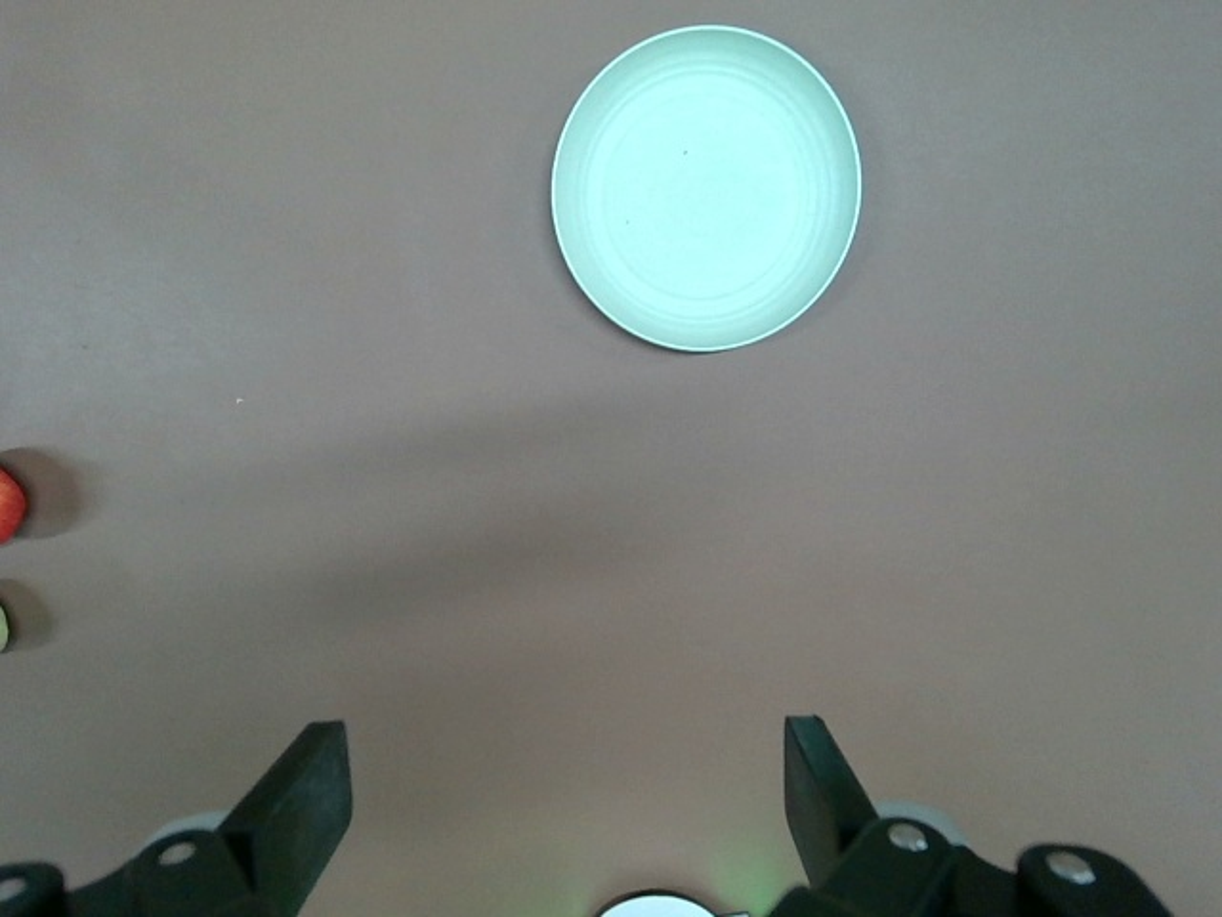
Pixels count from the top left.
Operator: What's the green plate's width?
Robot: It measures about 22.8 centimetres.
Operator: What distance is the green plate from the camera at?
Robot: The camera is 55.1 centimetres from the green plate.
